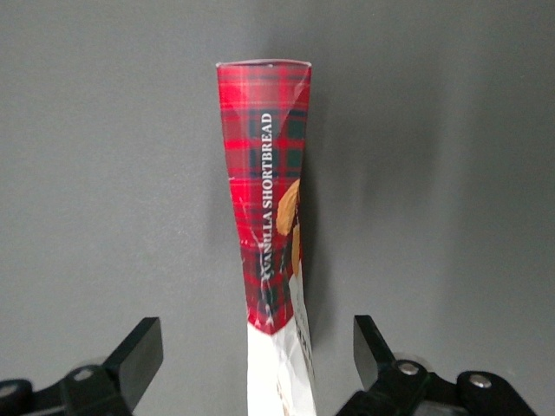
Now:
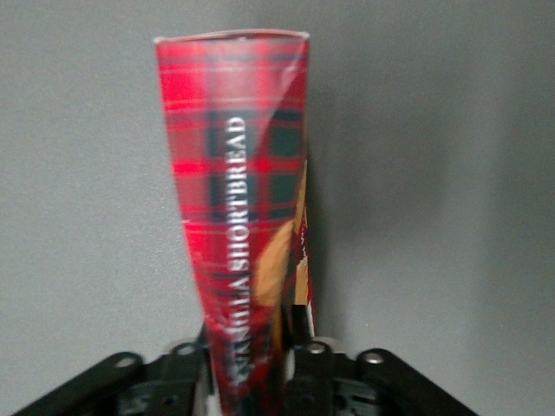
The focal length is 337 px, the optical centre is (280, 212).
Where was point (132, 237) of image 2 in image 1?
[161, 204]
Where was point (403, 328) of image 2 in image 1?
[374, 285]
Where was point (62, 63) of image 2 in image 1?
[114, 66]
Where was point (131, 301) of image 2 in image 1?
[158, 256]
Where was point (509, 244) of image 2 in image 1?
[457, 221]
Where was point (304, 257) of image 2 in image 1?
[297, 224]
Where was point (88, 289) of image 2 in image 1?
[123, 245]
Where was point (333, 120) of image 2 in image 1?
[322, 119]
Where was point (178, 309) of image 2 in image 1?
[195, 265]
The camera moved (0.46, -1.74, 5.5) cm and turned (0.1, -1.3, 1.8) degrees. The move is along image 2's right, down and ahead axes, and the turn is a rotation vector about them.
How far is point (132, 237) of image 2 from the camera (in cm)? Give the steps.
Same point in image 1: (161, 204)
Lens distortion: small
With the camera's turn undone = (161, 204) rotated by (-0.1, 1.3, -1.8) degrees = (169, 208)
Parallax in x = 169 - 132 = 37 px
Pixels from centre = 169 - 280 = -111 px
Depth = (focal length * move right - pixels from centre * move ahead) / parallax = (337 * 0.46 - (-111) * 5.5) / 37 = (155.02 - (-610.5)) / 37 = 765.52 / 37 = 20.7 cm
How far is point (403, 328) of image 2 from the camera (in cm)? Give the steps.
Same point in image 1: (374, 285)
Lens distortion: small
With the camera's turn undone = (374, 285) rotated by (-0.1, 1.3, -1.8) degrees = (385, 283)
Parallax in y = 283 - 328 = -45 px
Pixels from centre = 283 - 212 = 71 px
Depth = (focal length * move down - pixels from centre * move ahead) / parallax = (337 * (-1.74) - 71 * 5.5) / (-45) = (-586.38 - 390.5) / (-45) = -976.88 / (-45) = 21.7 cm
